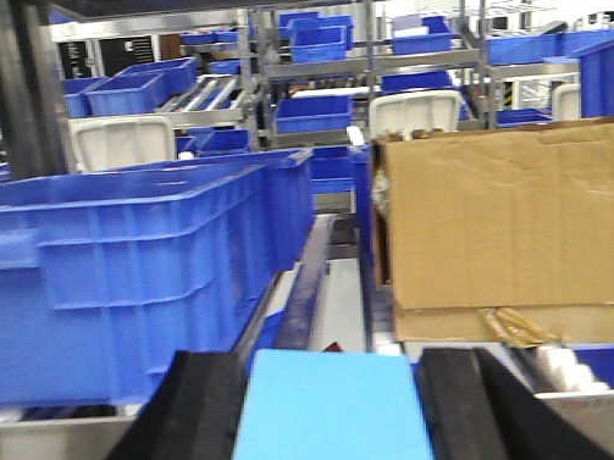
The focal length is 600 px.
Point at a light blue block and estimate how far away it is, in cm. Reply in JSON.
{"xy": [332, 426], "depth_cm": 8.9}
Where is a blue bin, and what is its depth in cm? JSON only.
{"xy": [95, 287], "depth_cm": 42.7}
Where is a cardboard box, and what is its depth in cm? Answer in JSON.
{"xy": [547, 223], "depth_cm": 50.8}
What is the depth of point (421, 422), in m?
0.091
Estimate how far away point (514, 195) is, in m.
0.506
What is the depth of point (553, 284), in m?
0.524
